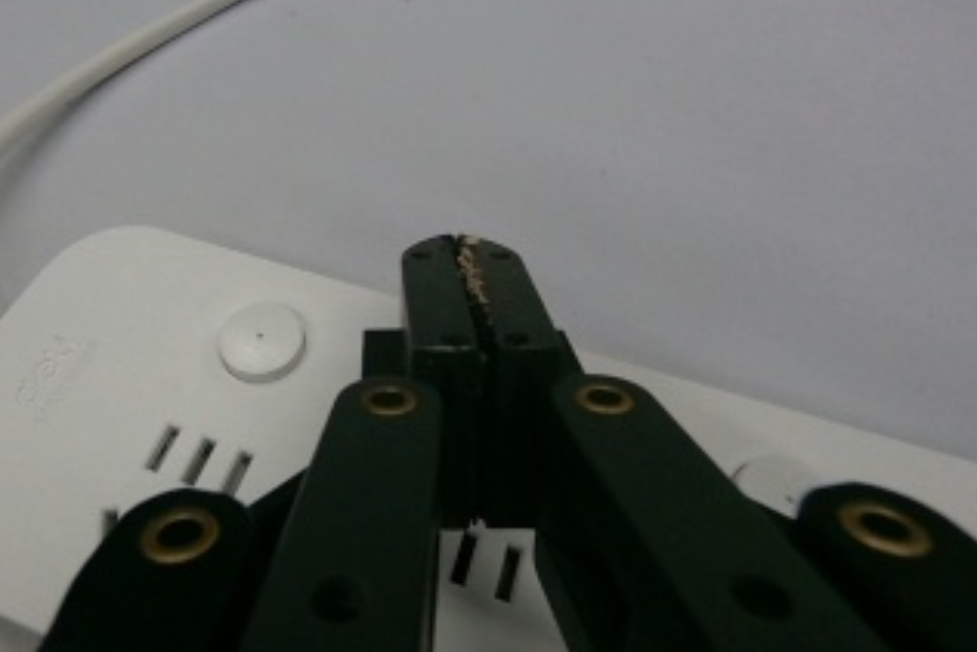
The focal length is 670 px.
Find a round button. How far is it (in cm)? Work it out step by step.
Position in the image: (264, 338)
Edges: (221, 342), (304, 342)
Apparent span = 304 − 221 = 83 px
Actual span ≈ 1.4 cm
Distance = focal length × actual span / apparent span = 670 × 1.4 / 83 = 11.3 cm
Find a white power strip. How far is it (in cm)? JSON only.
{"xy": [156, 375], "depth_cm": 11.1}
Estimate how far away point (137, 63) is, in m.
0.216
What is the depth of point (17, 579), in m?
0.092
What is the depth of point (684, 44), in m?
0.222
